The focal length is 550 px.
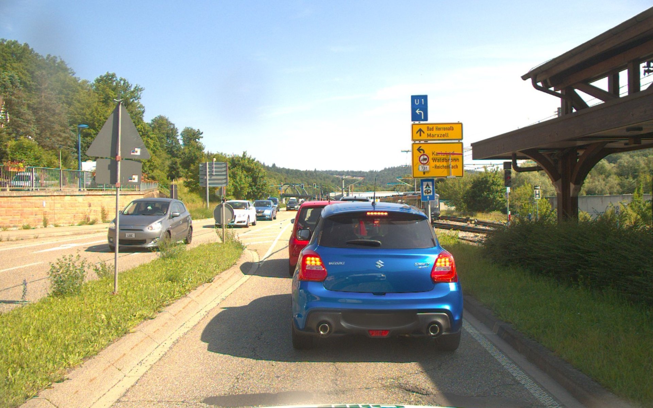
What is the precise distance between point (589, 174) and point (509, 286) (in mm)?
6077

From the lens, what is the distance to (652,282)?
6.74 metres

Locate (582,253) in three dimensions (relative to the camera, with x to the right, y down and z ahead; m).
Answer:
(3.67, 0.74, 8.04)

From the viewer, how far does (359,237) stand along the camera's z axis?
6573 mm

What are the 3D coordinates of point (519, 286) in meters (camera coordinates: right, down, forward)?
(2.76, 1.20, 8.09)

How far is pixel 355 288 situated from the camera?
5230 millimetres

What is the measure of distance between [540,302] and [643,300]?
135cm

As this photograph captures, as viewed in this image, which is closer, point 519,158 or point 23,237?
point 519,158

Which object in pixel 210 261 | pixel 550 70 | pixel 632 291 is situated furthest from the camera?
pixel 550 70

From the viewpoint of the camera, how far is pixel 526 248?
10.3 m

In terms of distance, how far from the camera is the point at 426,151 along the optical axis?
63.2 ft

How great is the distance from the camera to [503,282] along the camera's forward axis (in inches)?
344

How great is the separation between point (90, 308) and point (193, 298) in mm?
1627

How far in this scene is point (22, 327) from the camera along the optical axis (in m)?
5.64

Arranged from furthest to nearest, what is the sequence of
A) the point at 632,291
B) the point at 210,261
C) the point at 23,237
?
the point at 23,237 > the point at 210,261 > the point at 632,291

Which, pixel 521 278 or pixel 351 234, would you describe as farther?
pixel 521 278

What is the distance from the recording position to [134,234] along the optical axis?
15688 millimetres

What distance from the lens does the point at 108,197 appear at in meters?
31.1

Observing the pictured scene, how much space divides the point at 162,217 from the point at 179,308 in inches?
380

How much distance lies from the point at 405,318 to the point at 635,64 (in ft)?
27.0

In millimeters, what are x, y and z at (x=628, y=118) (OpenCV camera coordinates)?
(4452, -1171, 8234)

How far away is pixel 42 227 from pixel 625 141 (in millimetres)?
23066

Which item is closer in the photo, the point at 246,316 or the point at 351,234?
the point at 351,234
